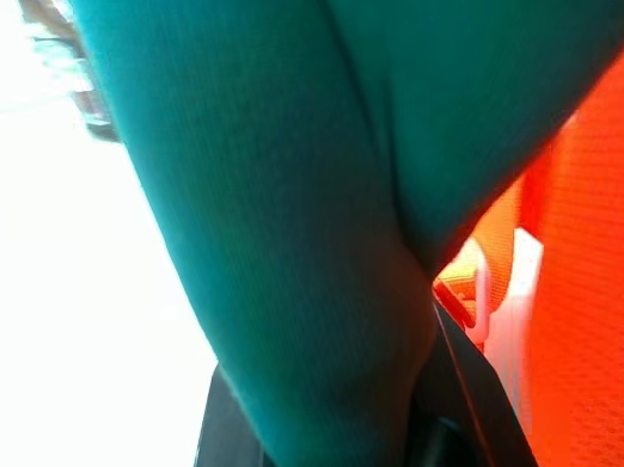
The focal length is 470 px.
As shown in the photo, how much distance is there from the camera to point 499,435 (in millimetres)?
62

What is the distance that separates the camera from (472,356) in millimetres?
73

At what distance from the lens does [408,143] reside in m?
0.056

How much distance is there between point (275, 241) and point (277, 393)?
0.019m

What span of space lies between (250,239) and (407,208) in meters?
0.020

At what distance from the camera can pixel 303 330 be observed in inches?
2.11

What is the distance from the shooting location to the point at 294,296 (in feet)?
0.174

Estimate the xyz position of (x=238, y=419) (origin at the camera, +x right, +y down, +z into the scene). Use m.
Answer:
(-0.010, 0.024, 0.062)

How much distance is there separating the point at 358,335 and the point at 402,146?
2.3 cm

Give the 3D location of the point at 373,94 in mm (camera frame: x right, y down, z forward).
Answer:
(7, -16, 55)

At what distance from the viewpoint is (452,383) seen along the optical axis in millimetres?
65

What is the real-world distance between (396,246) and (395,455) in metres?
0.027

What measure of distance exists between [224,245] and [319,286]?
0.012 metres

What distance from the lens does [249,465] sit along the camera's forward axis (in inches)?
2.25

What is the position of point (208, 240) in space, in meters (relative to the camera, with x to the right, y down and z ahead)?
(-0.012, 0.001, 0.054)

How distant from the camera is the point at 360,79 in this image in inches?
2.14

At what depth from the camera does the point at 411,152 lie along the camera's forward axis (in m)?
0.056
